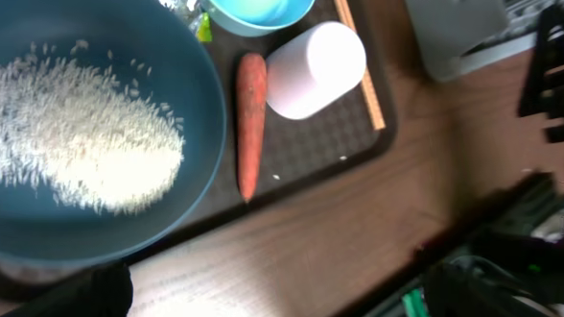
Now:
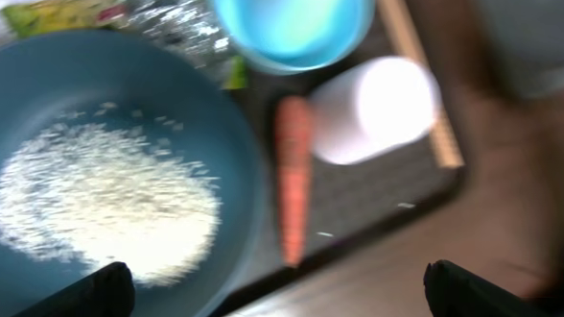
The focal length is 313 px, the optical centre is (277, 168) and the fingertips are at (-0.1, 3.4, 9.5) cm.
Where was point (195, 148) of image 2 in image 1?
[163, 91]
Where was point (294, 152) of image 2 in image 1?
[253, 100]
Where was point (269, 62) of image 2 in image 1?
[235, 19]
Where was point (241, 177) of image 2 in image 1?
[205, 115]
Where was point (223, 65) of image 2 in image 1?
[192, 20]
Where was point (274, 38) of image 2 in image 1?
[240, 1]
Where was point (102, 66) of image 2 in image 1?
[79, 3]
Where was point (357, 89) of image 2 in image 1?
[307, 45]
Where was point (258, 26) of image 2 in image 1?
out of view
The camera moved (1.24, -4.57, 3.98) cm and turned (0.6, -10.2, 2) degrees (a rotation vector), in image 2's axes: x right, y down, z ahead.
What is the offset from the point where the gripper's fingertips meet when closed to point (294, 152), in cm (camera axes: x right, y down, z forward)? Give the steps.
Match in image 1: (253, 100)
Lens distortion: small
Without the rotation = (253, 100) rotated by (-0.6, 10.2, -2) degrees = (307, 103)
Shift in y = 103 − 152 = -49 px
Pixels from centre = 103 − 168 = -65 px
Depth = (focal length × move down − pixels from centre × move ahead) / shift = (313 × (-4.57) − (-65) × 3.98) / (-49) = (-1430.41 − (-258.7)) / (-49) = -1171.71 / (-49) = 23.9 cm
Right of the camera = (x − centre x) × depth / focal length = (294 − 277) × 23.9 / 313 = 1.3 cm
Down from the camera = (y − centre y) × depth / focal length = (152 − 168) × 23.9 / 313 = -1.2 cm
Offset = (right, down, depth) − fingertips = (1.3, -1.2, 23.9) − (-0.1, 3.4, 9.5) = (1.4, -4.6, 14.4) cm
Between the fingers? no
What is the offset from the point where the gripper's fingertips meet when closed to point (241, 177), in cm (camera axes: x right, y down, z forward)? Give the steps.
Match in image 1: (205, 115)
Lens distortion: small
Without the rotation = (205, 115) rotated by (-0.6, 10.2, -2) degrees = (260, 121)
Shift in y = 121 − 177 = -56 px
Pixels from centre = 121 − 168 = -47 px
Depth = (focal length × move down − pixels from centre × move ahead) / shift = (313 × (-4.57) − (-47) × 3.98) / (-56) = (-1430.41 − (-187.06)) / (-56) = -1243.35 / (-56) = 22.2 cm
Right of the camera = (x − centre x) × depth / focal length = (241 − 277) × 22.2 / 313 = -2.6 cm
Down from the camera = (y − centre y) × depth / focal length = (177 − 168) × 22.2 / 313 = 0.6 cm
Offset = (right, down, depth) − fingertips = (-2.6, 0.6, 22.2) − (-0.1, 3.4, 9.5) = (-2.5, -2.8, 12.7) cm
Between the fingers? no
